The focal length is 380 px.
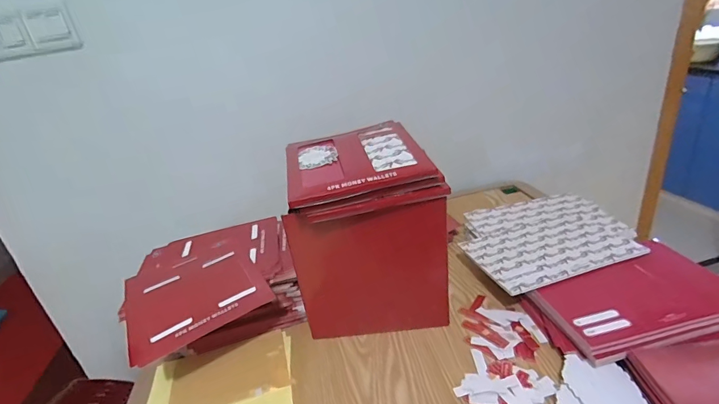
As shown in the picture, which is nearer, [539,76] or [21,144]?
[21,144]

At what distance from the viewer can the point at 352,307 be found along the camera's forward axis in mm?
617

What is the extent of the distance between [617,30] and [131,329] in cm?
131.1

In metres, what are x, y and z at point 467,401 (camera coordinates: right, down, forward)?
(0.138, 0.256, 0.494)

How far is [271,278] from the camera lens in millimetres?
612

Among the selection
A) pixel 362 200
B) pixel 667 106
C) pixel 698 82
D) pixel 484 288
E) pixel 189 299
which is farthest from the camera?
pixel 698 82

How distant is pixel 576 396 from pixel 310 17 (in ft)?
4.483

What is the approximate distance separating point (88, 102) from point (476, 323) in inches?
33.54

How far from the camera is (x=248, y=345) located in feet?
2.069

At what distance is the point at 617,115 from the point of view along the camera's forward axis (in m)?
1.159

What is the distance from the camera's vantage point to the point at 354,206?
495mm

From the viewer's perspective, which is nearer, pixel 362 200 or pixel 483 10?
pixel 362 200

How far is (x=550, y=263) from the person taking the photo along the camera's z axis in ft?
2.014

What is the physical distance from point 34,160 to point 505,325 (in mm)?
961

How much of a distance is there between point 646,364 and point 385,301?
1.115ft

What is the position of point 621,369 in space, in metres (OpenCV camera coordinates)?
(0.330, 0.212, 0.486)

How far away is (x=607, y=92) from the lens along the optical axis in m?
1.145

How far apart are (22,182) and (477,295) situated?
3.081 ft

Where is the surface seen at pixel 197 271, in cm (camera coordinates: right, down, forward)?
(-27.3, 11.7, 64.8)

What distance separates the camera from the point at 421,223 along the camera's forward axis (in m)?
0.535

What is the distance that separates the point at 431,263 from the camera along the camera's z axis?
57.4cm

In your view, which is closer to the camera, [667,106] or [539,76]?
[667,106]

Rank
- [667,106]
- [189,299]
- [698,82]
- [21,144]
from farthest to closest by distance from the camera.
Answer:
[698,82], [667,106], [21,144], [189,299]
